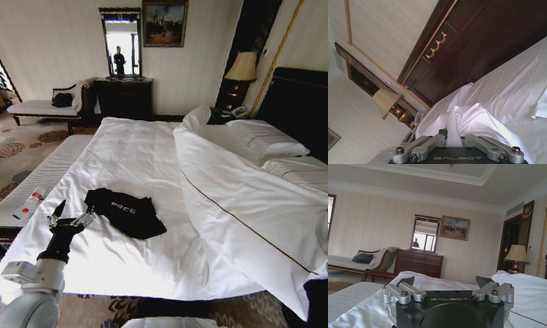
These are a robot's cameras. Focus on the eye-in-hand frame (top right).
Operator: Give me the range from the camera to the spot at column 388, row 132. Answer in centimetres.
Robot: 355.5 centimetres
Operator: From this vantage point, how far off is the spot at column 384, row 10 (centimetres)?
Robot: 146.2 centimetres
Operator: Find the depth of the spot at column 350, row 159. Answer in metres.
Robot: 3.137 metres
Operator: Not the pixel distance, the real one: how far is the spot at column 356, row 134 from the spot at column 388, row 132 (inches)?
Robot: 23.7 inches
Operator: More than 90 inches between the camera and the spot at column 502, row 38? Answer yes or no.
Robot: no
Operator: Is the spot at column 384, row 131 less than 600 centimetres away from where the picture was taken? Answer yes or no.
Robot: yes
